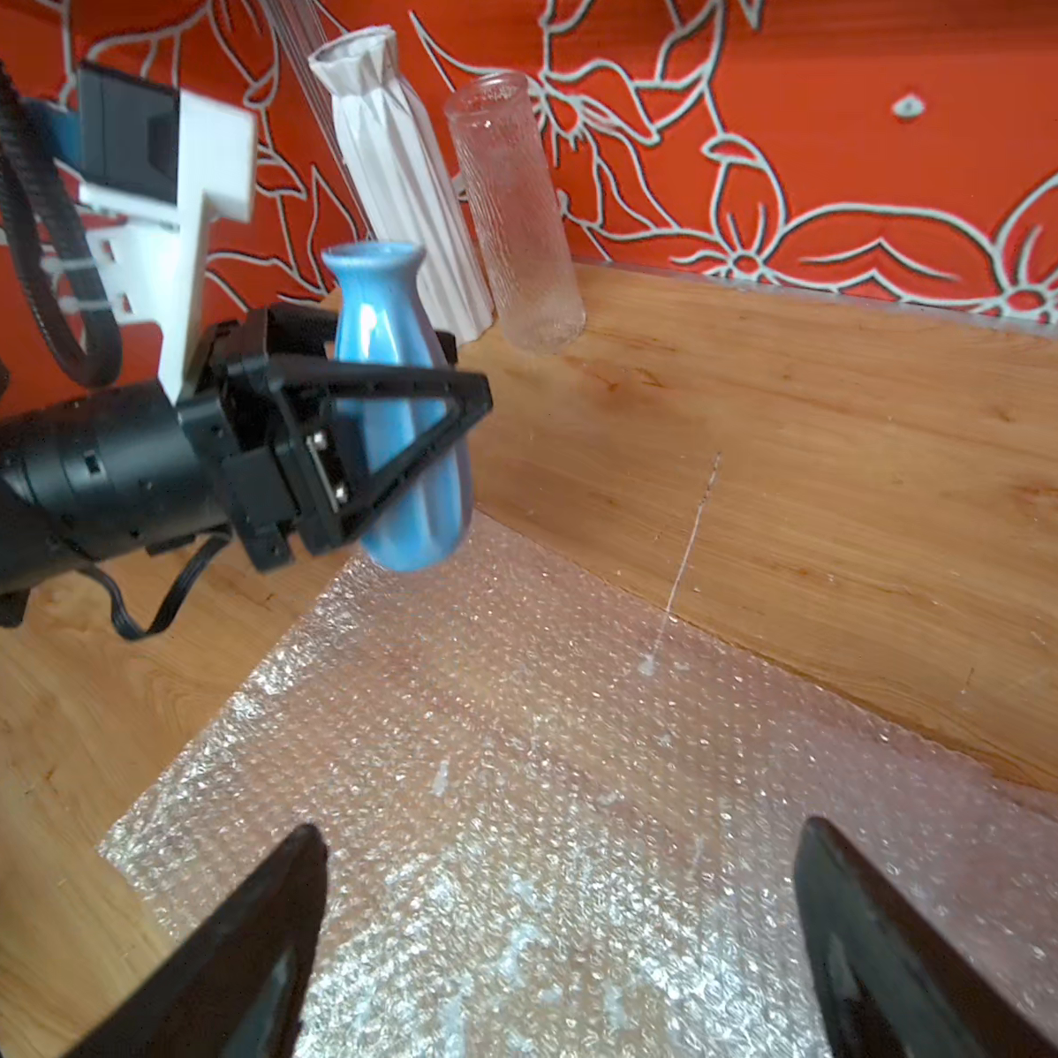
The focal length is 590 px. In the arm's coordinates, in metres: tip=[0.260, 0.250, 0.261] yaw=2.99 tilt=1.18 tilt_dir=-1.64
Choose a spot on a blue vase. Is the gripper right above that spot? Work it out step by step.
Blue vase: at (366, 329)
Going straight down, the gripper lands at: (676, 990)
Offset right in the picture: about -0.082 m
Offset up in the picture: about 0.178 m
Picture right, in the arm's axes = (cos(yaw), sin(yaw)) = (cos(2.99), sin(2.99)) = (-0.989, 0.151)
Picture up, in the arm's axes = (-sin(yaw), cos(yaw)) = (-0.151, -0.989)
Move = offset right * picture right + offset up * picture up = -0.082 * (-0.989, 0.151) + 0.178 * (-0.151, -0.989) = (0.054, -0.188) m
Goal = tip + move = (0.260, 0.250) + (0.054, -0.188) = (0.314, 0.062) m
Length of the move = sqrt(0.054^2 + (-0.188)^2) = 0.196 m
Lined up (within 0.02 m)? 0.196 >= 0.02, so no
